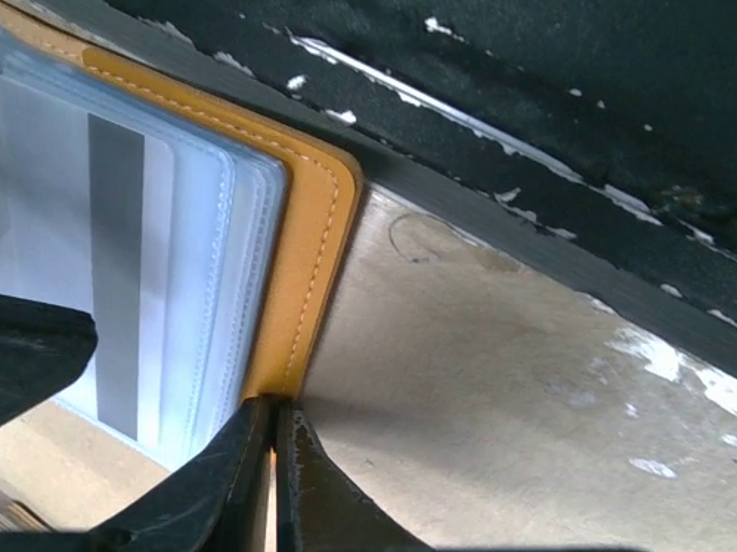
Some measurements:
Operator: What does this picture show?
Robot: It shows a close-up of black gripper fingers at the edge of an orange-tan card holder with clear sleeves, next to a chipped black surface.
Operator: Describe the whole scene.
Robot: An orange-tan card holder with pale stitching and clear plastic sleeves lies open at the left, with a white card bearing a dark grey stripe inside. Black gripper parts reach in from the left and bottom edges, with the tips at the bottom meeting at the holder's edge. A scuffed black surface with chipped paint runs diagonally across the top right, beside a worn tan surface.
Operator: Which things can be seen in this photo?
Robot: Card holder with clear sleeves, striped card, black gripper fingers, worn black surface, tan surface
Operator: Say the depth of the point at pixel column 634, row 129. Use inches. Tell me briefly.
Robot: It's about 3.6 in away.
